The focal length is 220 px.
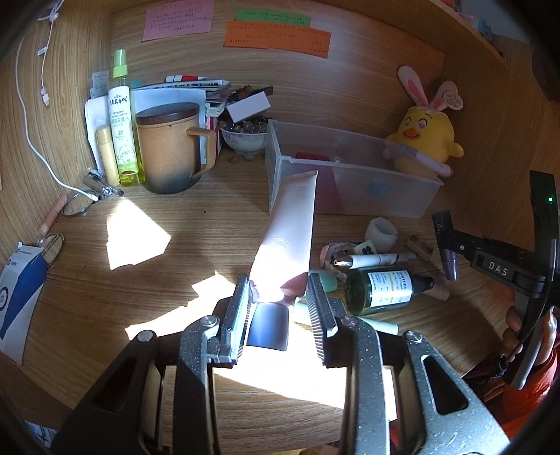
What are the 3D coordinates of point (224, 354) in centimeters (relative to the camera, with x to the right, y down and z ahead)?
(-1.9, 4.3, 6.2)

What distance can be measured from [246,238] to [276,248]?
107 mm

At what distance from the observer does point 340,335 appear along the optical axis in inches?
2.80

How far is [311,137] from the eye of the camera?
351 mm

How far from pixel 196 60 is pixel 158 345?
1.517 feet

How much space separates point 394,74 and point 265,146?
363 mm

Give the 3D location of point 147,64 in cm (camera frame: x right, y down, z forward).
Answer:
(-27.3, -33.4, 28.2)

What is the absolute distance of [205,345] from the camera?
6.2 centimetres

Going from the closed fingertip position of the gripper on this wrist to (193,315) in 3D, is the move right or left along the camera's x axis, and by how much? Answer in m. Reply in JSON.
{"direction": "left", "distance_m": 0.070}

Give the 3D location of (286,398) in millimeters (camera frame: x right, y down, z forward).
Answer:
(4, 120, 114)

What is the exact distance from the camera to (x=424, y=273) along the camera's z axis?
21.5cm

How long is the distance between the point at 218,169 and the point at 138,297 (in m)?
0.243

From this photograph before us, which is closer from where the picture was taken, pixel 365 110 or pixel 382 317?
pixel 382 317

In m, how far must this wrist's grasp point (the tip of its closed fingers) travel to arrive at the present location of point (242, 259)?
0.084

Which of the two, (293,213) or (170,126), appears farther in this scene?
(170,126)

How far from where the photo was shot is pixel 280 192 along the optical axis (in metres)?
0.165

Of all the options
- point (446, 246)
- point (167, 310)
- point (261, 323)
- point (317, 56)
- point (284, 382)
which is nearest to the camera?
point (261, 323)

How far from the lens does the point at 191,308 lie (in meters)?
0.159

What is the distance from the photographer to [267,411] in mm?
106

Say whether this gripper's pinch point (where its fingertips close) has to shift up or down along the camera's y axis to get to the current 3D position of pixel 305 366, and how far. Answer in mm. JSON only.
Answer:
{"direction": "down", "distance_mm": 70}

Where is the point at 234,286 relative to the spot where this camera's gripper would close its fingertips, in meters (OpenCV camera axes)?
(-0.040, 0.018, 0.052)

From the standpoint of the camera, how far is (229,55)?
1.033 ft

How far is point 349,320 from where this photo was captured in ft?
0.246

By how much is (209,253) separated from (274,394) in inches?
5.70

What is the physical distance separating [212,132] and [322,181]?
0.463ft

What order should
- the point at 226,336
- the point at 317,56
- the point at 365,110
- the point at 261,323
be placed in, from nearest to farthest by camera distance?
1. the point at 226,336
2. the point at 261,323
3. the point at 317,56
4. the point at 365,110

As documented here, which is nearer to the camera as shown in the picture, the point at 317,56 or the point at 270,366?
the point at 270,366
